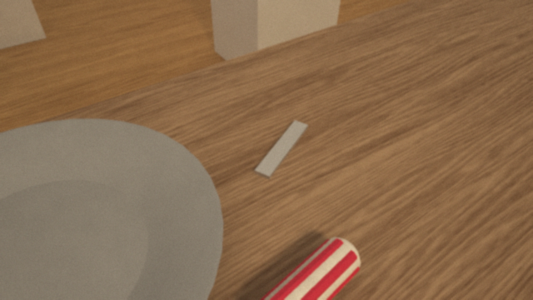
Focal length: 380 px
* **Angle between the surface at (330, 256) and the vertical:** 82 degrees
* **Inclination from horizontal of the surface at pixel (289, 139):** 1 degree
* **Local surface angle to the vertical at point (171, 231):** 70 degrees
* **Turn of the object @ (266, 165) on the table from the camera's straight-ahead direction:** 28 degrees
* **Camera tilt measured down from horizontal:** 43 degrees
